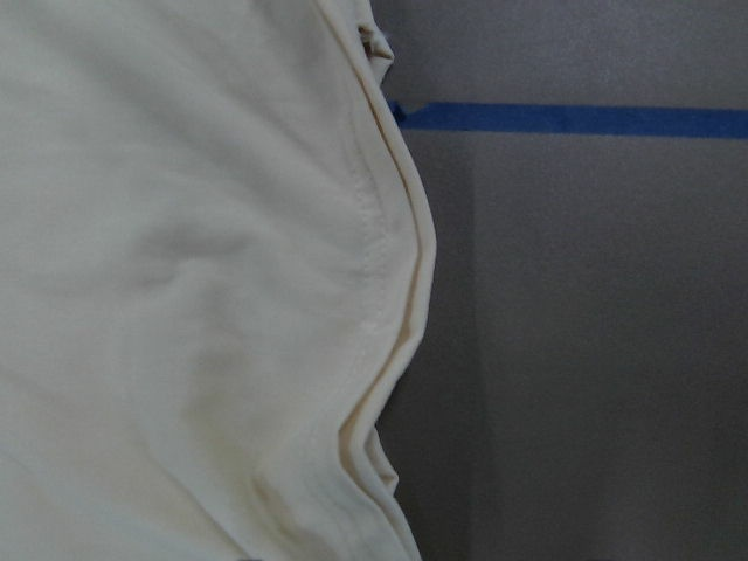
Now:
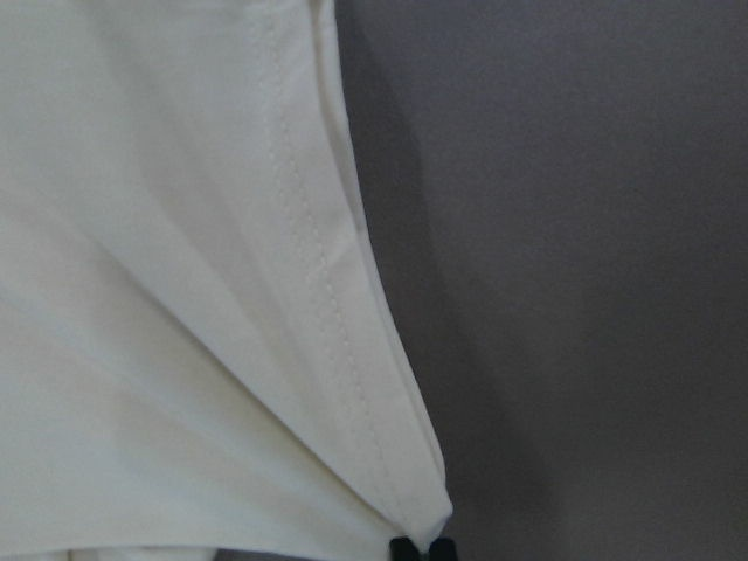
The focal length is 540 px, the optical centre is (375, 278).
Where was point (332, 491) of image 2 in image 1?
out of view
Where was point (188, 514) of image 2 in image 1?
out of view
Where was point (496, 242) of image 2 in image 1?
out of view
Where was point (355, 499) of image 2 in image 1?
out of view
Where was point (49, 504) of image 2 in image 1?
out of view
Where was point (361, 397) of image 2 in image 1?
out of view
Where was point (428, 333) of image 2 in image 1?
out of view
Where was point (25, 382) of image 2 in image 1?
out of view
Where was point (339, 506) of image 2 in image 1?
out of view
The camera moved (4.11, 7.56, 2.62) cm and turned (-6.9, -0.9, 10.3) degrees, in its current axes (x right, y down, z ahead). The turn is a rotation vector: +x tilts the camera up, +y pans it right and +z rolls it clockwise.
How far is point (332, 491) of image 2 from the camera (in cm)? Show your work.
In image 1: out of view, so can't triangulate
Depth by eye ≈ 15.3 cm
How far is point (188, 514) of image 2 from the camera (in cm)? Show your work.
In image 1: out of view, so can't triangulate
Depth by eye ≈ 16.2 cm
